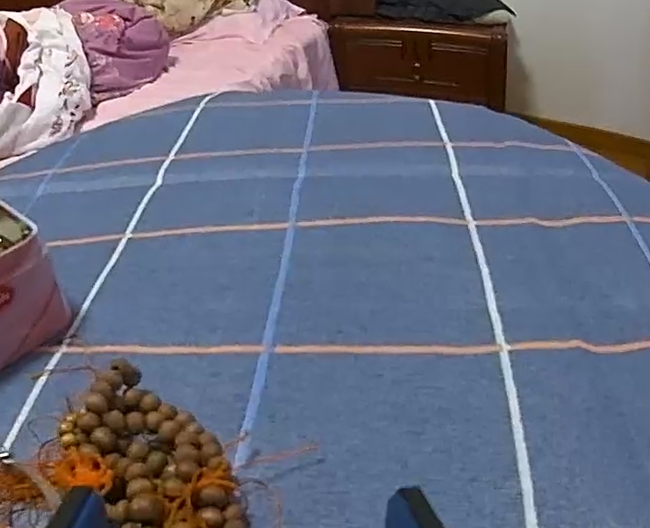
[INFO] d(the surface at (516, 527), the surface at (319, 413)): 7.7 centimeters
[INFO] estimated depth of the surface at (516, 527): 13.7 centimeters
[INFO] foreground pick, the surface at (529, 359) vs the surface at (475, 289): the surface at (529, 359)
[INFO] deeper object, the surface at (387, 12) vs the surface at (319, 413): the surface at (387, 12)
